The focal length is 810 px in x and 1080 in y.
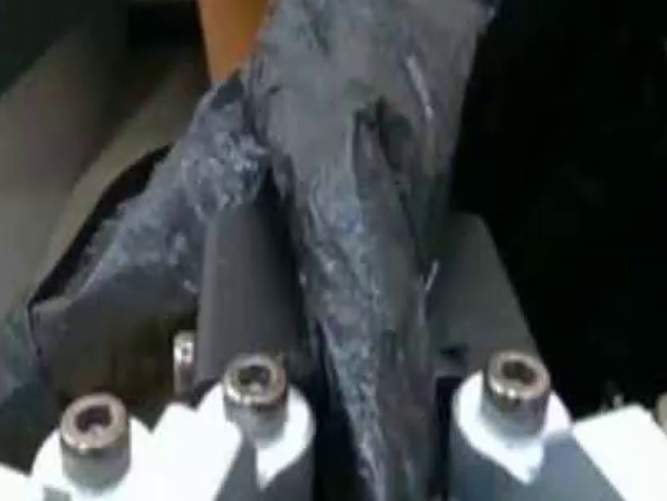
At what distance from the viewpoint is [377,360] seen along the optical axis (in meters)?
0.10

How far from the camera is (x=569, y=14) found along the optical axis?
7.13 inches

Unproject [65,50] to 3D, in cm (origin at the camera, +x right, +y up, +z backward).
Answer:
(-30.4, 17.0, -87.9)

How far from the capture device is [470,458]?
96 mm

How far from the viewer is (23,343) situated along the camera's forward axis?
140mm

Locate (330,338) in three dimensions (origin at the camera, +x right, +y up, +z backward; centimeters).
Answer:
(-0.1, -0.8, -10.1)

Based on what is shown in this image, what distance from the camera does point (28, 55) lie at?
26.79 inches

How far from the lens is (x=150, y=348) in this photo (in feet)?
0.45

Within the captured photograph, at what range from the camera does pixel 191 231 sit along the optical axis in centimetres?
13.6

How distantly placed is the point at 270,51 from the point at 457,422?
5.3cm

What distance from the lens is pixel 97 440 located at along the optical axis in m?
0.09

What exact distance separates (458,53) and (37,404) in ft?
0.28

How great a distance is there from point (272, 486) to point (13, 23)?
636mm

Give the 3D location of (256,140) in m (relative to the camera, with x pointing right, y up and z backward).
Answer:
(-0.013, 0.014, -0.132)

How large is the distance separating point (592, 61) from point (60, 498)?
148 millimetres

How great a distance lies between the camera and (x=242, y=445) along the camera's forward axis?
0.286ft
